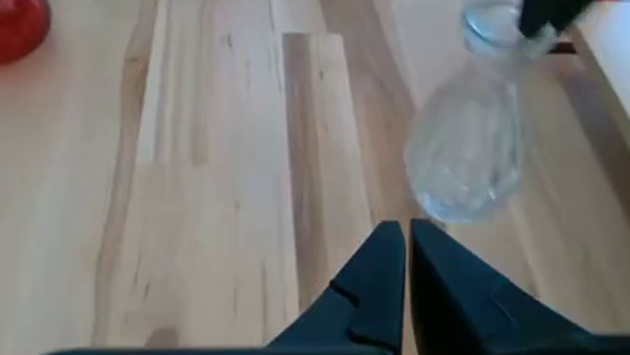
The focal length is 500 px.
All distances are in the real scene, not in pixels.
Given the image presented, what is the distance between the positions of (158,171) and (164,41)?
0.106 m

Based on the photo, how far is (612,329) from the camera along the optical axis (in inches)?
10.37

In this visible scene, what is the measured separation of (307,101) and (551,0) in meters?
0.179

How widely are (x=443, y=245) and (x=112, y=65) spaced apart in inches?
11.86

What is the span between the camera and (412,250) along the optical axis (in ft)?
0.292

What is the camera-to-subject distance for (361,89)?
34.2cm

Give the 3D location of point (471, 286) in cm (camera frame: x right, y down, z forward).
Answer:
(2.3, 1.6, 7.2)

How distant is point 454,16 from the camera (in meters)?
0.395

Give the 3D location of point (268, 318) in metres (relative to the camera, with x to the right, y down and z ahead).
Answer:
(-0.022, 0.069, 0.254)

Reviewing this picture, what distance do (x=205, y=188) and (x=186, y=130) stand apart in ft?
0.140

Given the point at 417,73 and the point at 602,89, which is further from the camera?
the point at 417,73

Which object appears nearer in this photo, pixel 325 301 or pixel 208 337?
pixel 325 301

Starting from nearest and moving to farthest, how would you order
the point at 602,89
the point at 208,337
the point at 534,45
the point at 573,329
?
the point at 573,329, the point at 534,45, the point at 208,337, the point at 602,89

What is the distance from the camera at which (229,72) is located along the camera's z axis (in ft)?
1.115

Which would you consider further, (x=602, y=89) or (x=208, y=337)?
(x=602, y=89)

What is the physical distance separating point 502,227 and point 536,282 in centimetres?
3.7

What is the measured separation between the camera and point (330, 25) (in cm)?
37.5

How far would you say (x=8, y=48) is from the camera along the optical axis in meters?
0.313

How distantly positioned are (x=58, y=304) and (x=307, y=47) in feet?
0.725

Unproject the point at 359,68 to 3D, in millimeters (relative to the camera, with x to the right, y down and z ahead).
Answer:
(33, -77, 353)

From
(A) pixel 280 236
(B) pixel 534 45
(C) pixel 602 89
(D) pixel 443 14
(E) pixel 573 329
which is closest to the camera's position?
(E) pixel 573 329

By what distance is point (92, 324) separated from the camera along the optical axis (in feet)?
0.809

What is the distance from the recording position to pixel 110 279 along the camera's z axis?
10.19 inches
